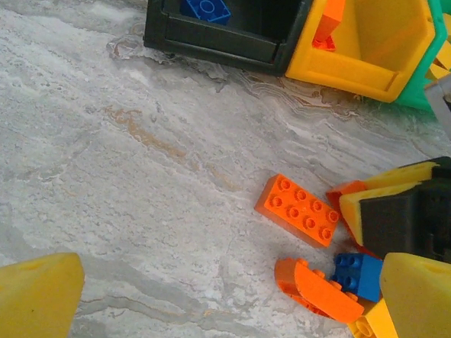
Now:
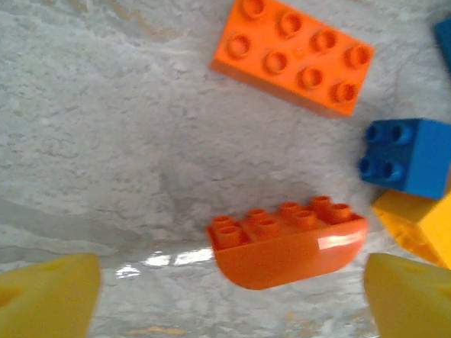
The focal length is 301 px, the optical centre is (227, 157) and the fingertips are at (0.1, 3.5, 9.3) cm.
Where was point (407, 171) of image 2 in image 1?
[358, 283]
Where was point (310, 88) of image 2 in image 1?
[309, 229]
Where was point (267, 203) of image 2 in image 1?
[277, 295]
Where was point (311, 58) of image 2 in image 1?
[310, 213]
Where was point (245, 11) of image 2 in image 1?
[281, 186]
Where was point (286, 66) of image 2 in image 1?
[298, 215]
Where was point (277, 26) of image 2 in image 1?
[295, 195]
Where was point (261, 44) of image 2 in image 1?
[287, 203]
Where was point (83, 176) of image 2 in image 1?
[177, 259]
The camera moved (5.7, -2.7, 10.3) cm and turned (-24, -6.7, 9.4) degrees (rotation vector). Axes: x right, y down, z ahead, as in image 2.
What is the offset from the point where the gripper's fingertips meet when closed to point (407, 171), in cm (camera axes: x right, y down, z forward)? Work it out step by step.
Match in image 1: (358, 283)
Lens distortion: small
With the camera's turn undone = (358, 283) rotated by (24, 6.7, -9.4) degrees = (401, 129)
Shift in y = 129 - 171 = -42 px
Pixels from centre = 129 - 157 = -28 px
Depth = (focal length × move down - pixels from centre × move ahead) / shift = (301 × (-2.7) - (-28) × 10.3) / (-42) = (-812.7 - (-288.4)) / (-42) = -524.3 / (-42) = 12.5 cm
Right of the camera = (x - centre x) × depth / focal length = (407 - 227) × 12.5 / 301 = 7.5 cm
Down from the camera = (y - centre y) × depth / focal length = (171 - 157) × 12.5 / 301 = 0.6 cm
From the fingertips = (right, down, depth) - fingertips = (7.5, 0.6, 12.5) - (0.1, 3.5, 9.3) = (7.4, -2.9, 3.2) cm
Between the fingers? no
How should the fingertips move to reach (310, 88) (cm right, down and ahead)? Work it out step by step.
Match in image 1: (309, 229)
Lens distortion: small
With the camera's turn undone = (309, 229) rotated by (24, 6.7, -9.4) degrees = (349, 84)
Shift in x = 349 - 310 = 39 px
Pixels from centre = 349 - 227 = 122 px
Depth = (focal length × move right - pixels from centre × move ahead) / shift = (301 × 5.7 - 122 × 10.3) / 39 = (1715.7 - 1256.6) / 39 = 459.1 / 39 = 11.8 cm
Right of the camera = (x - centre x) × depth / focal length = (310 - 227) × 11.8 / 301 = 3.3 cm
Down from the camera = (y - centre y) × depth / focal length = (88 - 157) × 11.8 / 301 = -2.7 cm
From the fingertips = (right, down, depth) - fingertips = (3.3, -2.7, 11.8) - (0.1, 3.5, 9.3) = (3.2, -6.2, 2.5) cm
Between the fingers? no
